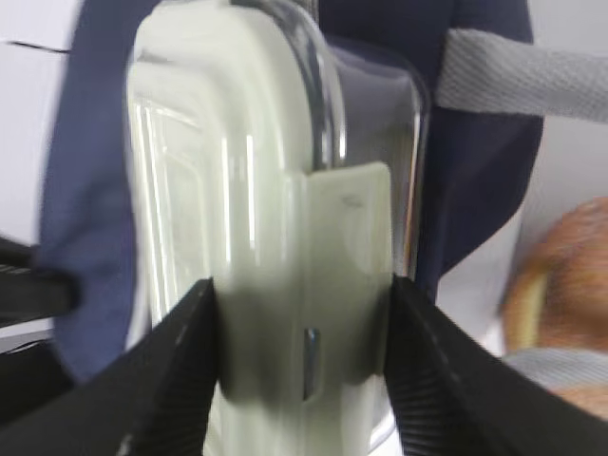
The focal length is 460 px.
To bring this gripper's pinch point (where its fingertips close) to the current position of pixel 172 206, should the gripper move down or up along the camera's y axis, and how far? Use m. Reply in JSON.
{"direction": "up", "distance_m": 0.027}

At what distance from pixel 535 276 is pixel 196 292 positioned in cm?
18.4

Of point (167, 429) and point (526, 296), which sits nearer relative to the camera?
point (167, 429)

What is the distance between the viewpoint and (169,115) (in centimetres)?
12.8

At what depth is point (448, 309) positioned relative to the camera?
0.824 feet

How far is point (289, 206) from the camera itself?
0.297 ft

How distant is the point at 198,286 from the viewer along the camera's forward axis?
0.109m

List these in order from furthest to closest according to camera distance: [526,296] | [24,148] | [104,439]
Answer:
[24,148], [526,296], [104,439]

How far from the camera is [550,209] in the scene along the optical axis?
0.250 meters

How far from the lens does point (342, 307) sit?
0.098 m

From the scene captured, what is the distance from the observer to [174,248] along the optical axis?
0.474ft

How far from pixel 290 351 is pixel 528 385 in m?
0.046

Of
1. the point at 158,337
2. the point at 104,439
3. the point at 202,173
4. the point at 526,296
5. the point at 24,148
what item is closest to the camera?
the point at 104,439

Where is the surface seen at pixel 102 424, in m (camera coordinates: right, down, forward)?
(-0.027, 0.028, 0.062)

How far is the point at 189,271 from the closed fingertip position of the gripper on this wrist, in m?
0.037

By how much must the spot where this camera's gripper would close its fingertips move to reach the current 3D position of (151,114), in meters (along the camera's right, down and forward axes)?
(-0.045, -0.054, 0.019)

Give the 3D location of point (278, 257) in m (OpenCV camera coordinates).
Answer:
(-0.006, 0.010, 0.094)

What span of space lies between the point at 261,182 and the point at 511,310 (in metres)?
0.191

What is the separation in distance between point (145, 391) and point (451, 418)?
0.046 m

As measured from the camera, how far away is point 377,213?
0.097 m

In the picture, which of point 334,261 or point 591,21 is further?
point 591,21

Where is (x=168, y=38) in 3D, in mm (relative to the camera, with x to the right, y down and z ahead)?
(-37, -47, 128)

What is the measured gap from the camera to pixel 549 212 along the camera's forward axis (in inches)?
9.83

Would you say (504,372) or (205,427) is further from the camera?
(205,427)

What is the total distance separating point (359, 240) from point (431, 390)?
3.1 cm

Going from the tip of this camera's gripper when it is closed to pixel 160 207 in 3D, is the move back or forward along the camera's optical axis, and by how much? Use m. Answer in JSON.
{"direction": "forward", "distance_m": 0.028}

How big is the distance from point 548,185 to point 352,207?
7.86 inches
